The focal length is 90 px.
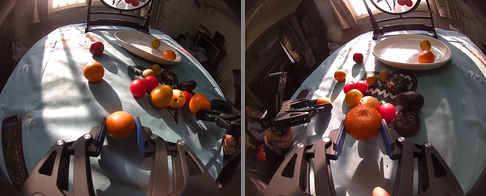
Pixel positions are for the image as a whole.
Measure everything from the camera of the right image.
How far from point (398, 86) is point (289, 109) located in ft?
0.756

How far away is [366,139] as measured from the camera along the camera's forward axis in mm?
102

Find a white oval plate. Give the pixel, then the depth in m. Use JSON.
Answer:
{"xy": [395, 50], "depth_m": 0.280}

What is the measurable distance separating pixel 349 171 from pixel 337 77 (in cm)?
24.5

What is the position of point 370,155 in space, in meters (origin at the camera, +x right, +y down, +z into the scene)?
(0.010, 0.086, 0.121)

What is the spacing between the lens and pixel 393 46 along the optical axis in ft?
0.989

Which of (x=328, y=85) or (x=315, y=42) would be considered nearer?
(x=328, y=85)

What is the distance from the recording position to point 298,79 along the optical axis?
2.489 m

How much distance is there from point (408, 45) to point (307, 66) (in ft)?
7.470

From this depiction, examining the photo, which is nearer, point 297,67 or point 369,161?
point 369,161

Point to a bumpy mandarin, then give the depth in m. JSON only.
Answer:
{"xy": [364, 125], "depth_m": 0.097}

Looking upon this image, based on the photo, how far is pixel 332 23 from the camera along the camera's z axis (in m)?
1.111

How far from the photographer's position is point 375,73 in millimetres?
246

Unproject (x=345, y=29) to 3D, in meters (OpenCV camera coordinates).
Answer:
(-0.289, -1.076, 1.150)

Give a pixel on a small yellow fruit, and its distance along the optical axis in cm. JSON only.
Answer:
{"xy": [425, 44], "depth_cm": 20.4}

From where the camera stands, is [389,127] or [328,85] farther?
[328,85]

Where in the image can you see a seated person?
(252, 120)

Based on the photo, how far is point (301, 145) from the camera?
0.197 ft

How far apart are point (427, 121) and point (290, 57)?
4.369 metres

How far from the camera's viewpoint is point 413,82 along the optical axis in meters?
0.174

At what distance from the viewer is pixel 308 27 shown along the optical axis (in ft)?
3.630
